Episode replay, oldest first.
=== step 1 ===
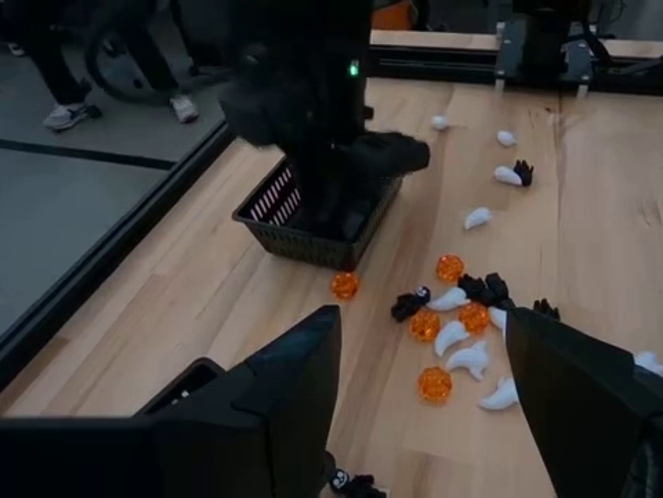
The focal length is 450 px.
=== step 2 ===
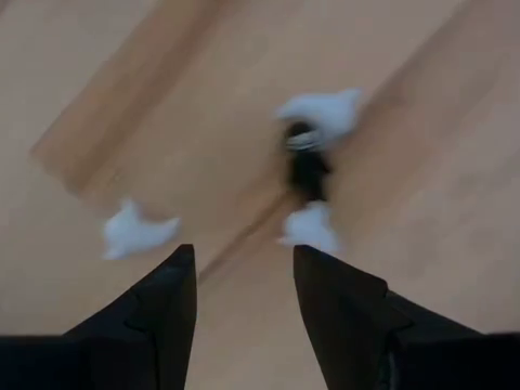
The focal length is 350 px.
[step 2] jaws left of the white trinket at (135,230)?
No
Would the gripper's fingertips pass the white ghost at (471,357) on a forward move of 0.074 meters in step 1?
No
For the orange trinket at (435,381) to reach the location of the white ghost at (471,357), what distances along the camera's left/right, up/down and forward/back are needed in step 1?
Right: 0.026 meters; up: 0.014 meters; forward: 0.010 meters
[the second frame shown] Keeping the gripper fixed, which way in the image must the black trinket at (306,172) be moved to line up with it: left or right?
Left
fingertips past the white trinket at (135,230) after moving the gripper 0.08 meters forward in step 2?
Yes
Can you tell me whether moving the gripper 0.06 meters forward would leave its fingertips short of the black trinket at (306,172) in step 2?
No
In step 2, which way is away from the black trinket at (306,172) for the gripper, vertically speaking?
Down
